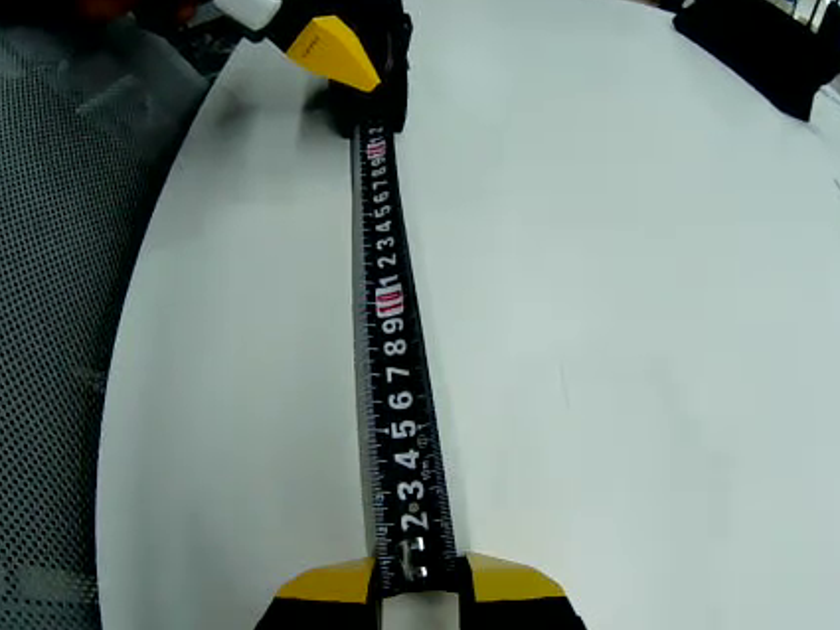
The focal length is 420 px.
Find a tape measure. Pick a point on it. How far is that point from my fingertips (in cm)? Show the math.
Where the fingertips would meet: at (419, 554), depth ≈ 12.5 cm
Tape measure: at (406, 488), depth ≈ 12.6 cm
Ahead = object depth - fingertip depth = 12.6 - 12.5 = 0.1 cm
Right of the fingertips ≈ -0.4 cm
Down from the fingertips ≈ -2.3 cm
Distance = √(ahead² + right² + down²) = √(0.1² + (-0.4)² + (-2.3)²) = 2.3 cm
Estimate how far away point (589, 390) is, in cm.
14.6
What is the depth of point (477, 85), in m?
0.24
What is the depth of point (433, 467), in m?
0.13
